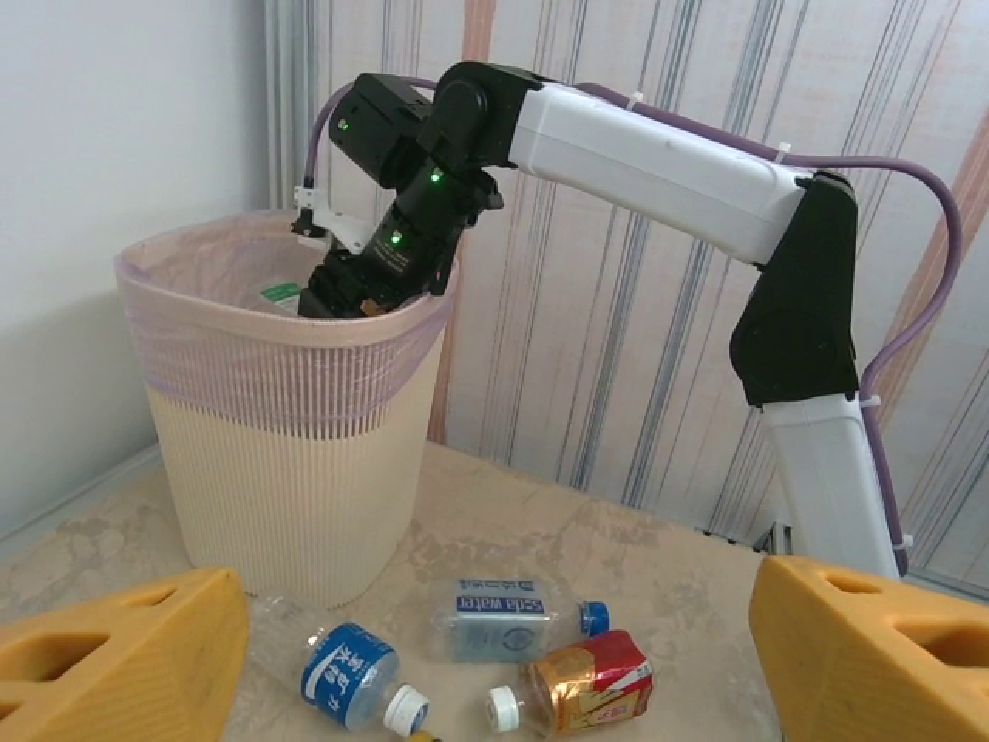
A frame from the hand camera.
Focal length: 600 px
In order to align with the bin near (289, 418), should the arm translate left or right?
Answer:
left
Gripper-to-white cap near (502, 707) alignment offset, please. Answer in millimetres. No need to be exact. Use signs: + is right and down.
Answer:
9, 355
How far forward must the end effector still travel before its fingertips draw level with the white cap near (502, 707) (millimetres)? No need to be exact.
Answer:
223
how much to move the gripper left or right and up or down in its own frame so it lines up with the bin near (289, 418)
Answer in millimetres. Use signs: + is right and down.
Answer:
-152, 160
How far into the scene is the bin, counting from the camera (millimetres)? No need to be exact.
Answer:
450
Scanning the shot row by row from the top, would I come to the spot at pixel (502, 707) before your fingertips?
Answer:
no
